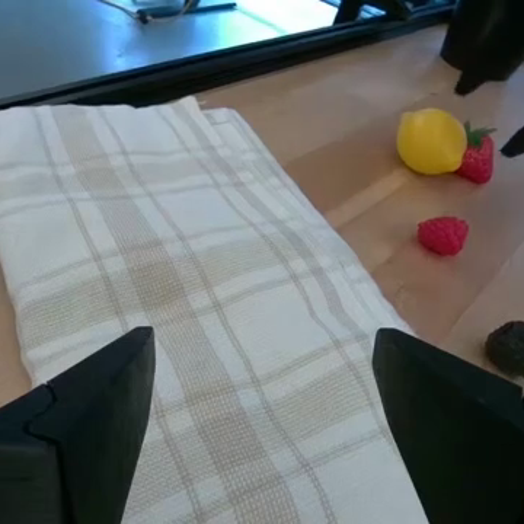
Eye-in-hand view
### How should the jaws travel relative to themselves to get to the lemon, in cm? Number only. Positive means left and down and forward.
[-14.3, -3.2, 24.4]

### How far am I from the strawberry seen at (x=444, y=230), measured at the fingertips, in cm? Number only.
21.9

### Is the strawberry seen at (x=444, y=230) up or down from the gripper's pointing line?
down

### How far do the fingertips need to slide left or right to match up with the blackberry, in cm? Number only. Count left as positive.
-13.8

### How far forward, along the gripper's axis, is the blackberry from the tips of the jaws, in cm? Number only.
10.5

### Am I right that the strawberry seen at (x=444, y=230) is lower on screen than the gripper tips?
no

